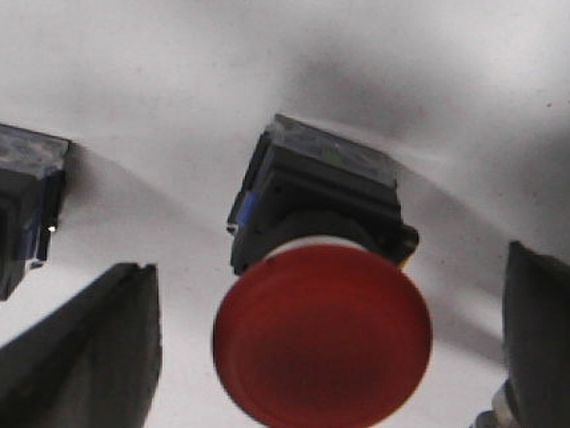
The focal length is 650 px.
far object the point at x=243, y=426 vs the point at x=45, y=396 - the point at x=243, y=426
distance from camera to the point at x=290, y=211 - 5.8 inches
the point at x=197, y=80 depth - 6.8 inches
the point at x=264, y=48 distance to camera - 6.6 inches
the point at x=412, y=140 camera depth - 7.0 inches
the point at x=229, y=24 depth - 6.5 inches
